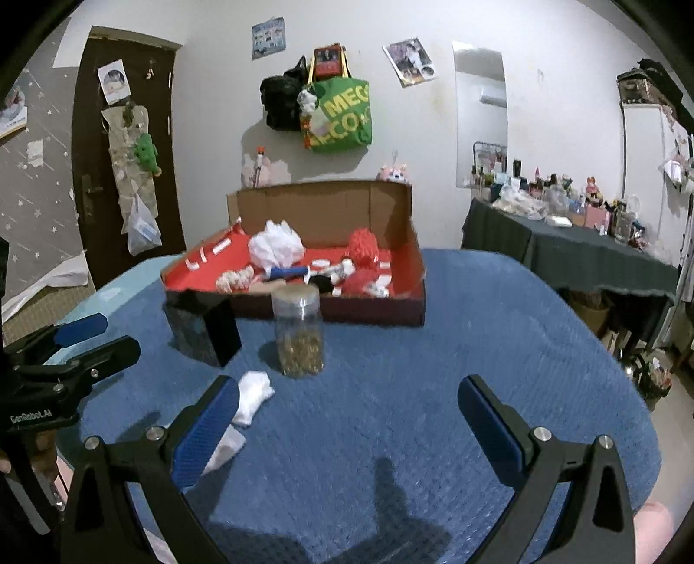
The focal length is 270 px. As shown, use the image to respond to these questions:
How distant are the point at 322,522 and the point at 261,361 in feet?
0.547

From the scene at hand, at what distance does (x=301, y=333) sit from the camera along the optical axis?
0.213 meters

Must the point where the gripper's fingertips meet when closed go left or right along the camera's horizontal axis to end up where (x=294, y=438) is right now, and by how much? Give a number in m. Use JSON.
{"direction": "left", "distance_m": 0.040}

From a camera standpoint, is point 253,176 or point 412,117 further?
point 253,176

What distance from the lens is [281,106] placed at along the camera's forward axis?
0.970 m

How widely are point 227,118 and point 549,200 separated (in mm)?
1740

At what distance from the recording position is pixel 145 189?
42.66 inches

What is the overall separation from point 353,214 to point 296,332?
1.111 ft

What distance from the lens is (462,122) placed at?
1043mm

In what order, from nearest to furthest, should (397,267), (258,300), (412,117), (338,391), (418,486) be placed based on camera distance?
(418,486)
(338,391)
(258,300)
(397,267)
(412,117)

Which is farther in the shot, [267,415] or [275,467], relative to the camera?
[267,415]

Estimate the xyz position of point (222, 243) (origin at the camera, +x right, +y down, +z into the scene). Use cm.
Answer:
(-24.2, -11.1, 46.4)

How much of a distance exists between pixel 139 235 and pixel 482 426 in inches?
60.44

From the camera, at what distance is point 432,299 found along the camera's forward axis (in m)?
0.347

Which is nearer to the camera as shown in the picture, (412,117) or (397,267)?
(397,267)

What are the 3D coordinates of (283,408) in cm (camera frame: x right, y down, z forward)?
(-5.2, 8.7, 19.9)

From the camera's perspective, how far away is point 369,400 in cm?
20.5

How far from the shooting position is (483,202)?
3.546 ft

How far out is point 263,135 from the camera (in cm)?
120.3

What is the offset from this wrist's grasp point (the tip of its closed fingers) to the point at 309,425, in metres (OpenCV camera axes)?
(-0.030, 0.058, 0.056)

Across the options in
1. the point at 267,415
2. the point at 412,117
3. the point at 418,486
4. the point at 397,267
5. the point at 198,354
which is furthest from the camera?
the point at 412,117

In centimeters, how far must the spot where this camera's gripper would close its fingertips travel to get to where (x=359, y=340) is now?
14.8

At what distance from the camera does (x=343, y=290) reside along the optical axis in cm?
32.9

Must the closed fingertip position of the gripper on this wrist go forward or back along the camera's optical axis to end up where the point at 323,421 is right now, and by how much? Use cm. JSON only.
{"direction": "forward", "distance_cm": 5.9}

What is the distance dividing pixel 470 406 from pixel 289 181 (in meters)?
1.458

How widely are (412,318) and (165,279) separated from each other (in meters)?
0.332

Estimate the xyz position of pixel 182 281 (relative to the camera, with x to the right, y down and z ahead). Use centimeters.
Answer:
(-25.5, -3.0, 35.4)
